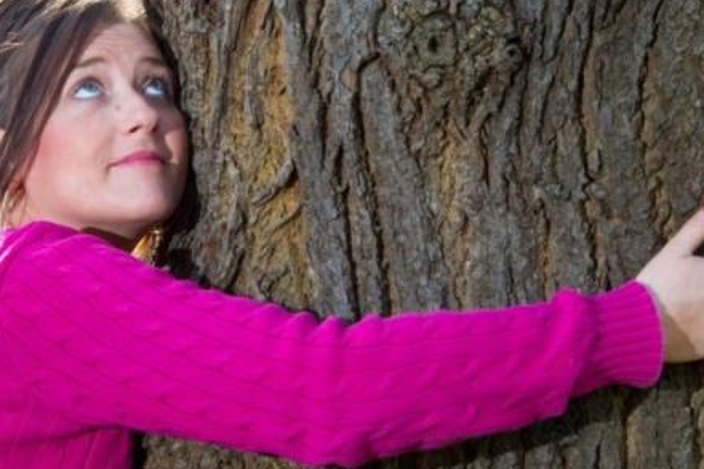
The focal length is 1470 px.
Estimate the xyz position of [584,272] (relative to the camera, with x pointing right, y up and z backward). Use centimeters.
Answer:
(28, -5, -179)

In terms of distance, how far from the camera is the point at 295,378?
172cm

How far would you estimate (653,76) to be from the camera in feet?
5.75

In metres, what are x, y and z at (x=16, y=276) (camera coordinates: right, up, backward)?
(-0.41, -0.05, -1.80)

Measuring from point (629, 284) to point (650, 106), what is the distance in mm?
213

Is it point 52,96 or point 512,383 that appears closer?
point 512,383

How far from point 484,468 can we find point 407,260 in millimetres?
279

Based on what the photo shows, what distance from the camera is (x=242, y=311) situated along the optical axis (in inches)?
70.0

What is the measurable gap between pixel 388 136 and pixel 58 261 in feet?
1.42

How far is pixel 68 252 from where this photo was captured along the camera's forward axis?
1815mm

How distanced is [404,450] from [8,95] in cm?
77

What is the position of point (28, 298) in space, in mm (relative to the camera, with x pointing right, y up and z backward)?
(-394, -78, -1784)

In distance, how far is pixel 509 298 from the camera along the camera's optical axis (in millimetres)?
1799

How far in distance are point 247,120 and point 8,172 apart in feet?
1.20

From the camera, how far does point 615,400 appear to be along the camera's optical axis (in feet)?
5.97

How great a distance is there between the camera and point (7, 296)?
179 cm

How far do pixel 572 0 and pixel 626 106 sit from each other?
0.14 metres

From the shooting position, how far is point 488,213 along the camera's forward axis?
1.80 meters

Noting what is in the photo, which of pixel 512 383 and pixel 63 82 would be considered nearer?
pixel 512 383

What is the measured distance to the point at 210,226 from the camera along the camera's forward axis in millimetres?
1990
